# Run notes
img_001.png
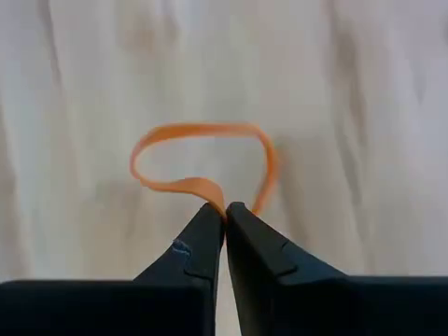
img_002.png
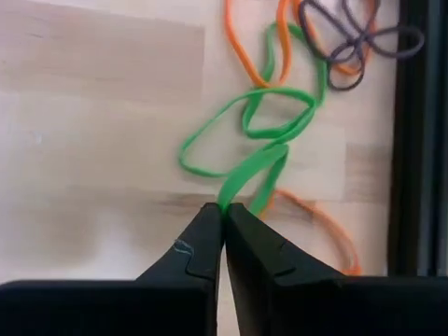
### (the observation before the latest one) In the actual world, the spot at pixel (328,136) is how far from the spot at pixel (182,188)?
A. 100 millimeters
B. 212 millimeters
A

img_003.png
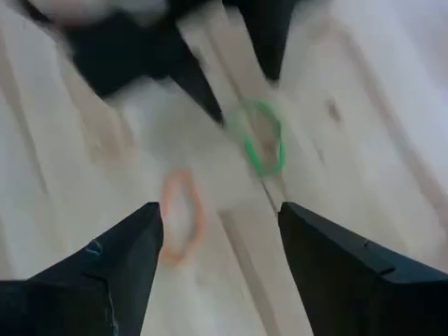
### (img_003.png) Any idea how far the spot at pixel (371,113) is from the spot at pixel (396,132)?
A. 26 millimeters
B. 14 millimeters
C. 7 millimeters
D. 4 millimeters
A

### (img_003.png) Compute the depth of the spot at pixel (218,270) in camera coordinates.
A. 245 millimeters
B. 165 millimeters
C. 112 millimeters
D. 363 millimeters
A

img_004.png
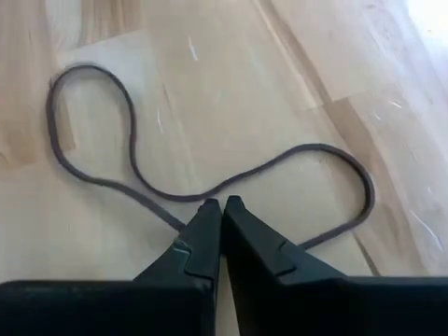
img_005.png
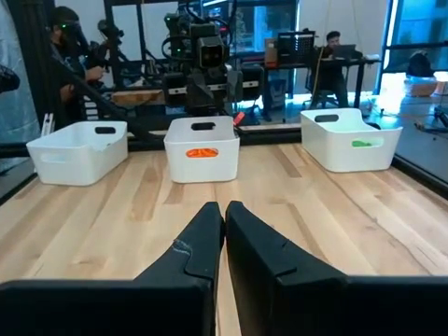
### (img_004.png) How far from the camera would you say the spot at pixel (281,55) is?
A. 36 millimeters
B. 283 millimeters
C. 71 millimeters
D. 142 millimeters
D

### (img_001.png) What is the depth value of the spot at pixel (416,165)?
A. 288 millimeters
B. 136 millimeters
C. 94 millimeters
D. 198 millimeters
D

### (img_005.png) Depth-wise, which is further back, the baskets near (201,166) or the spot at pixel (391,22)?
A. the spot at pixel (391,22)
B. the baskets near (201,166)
A

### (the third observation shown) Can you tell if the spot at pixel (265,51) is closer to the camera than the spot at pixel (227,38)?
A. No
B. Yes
B

